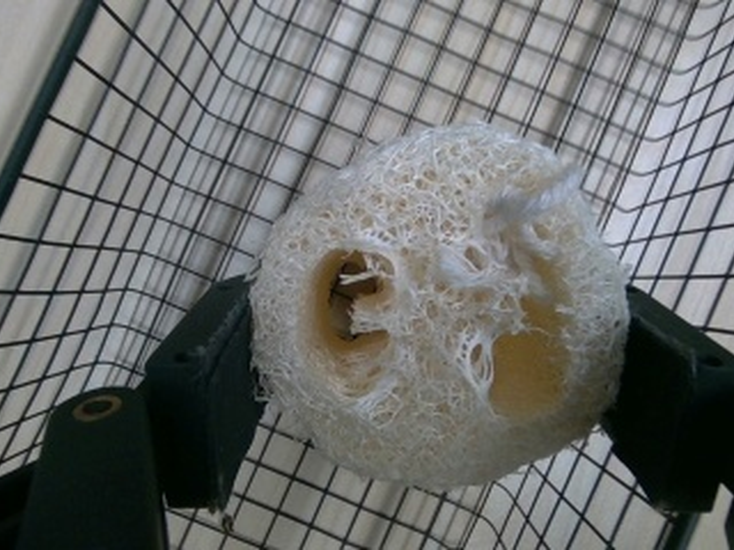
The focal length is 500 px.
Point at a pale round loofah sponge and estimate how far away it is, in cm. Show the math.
Position in the image: (439, 296)
Edges: (269, 396), (597, 236)
Apparent size = sqrt((597 - 269)**2 + (396 - 236)**2) = 365 px
True size ~ 6.0 cm
Distance from the camera = focal length * true size / apparent size = 500 * 6.0 / 365 = 8.2 cm
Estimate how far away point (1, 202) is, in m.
0.098
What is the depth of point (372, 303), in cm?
8.1
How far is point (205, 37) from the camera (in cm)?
17.0
